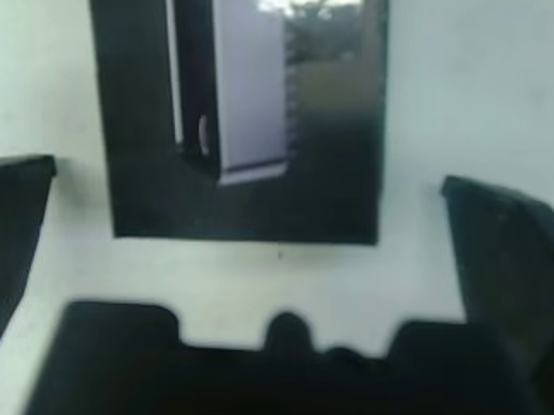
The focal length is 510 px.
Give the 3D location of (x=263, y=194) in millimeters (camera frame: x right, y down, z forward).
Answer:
(-3, -3, 113)

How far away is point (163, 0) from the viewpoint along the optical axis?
102 mm

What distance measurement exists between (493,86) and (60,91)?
0.367 feet

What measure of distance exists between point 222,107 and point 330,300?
0.064 meters

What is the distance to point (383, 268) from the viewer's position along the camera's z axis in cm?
14.4

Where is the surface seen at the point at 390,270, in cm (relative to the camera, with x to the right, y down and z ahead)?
(3.2, 1.8, 14.5)

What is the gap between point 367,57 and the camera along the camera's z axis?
109 mm

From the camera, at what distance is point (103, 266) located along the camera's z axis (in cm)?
12.6

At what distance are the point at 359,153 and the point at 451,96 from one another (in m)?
0.042

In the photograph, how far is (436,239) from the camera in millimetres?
146

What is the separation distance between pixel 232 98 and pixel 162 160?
2.0 centimetres

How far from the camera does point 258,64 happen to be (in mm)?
107

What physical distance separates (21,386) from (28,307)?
0.072ft

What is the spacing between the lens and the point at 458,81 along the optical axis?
13.9 cm

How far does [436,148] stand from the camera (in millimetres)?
141

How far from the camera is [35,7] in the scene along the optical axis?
0.113m

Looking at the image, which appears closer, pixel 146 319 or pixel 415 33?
pixel 146 319

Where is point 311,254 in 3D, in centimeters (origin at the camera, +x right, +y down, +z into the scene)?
(0.9, 1.3, 13.9)

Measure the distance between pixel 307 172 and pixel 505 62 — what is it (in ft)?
0.224
